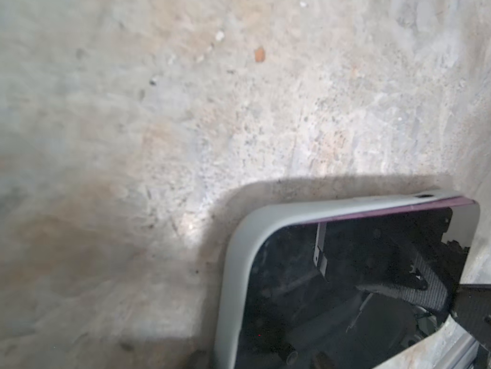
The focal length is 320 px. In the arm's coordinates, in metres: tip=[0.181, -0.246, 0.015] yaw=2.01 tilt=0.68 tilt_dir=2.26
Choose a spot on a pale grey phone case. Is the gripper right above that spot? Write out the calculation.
Pale grey phone case: at (234, 299)
Going straight down, the gripper lands at: (258, 368)
Error right in the picture: about -0.007 m
Error up in the picture: about 0.024 m
Picture right, in the arm's axes = (cos(yaw), sin(yaw)) = (cos(2.01), sin(2.01)) = (-0.425, 0.905)
Picture up, in the arm's axes = (-sin(yaw), cos(yaw)) = (-0.905, -0.425)
Move = error right * picture right + error up * picture up = -0.007 * (-0.425, 0.905) + 0.024 * (-0.905, -0.425) = (-0.019, -0.017) m
New position = tip + move = (0.181, -0.246) + (-0.019, -0.017) = (0.162, -0.263) m
Distance to move = sqrt((-0.019)^2 + (-0.017)^2) = 0.025 m
Lined up (within 0.02 m)? 0.025 >= 0.02, so no
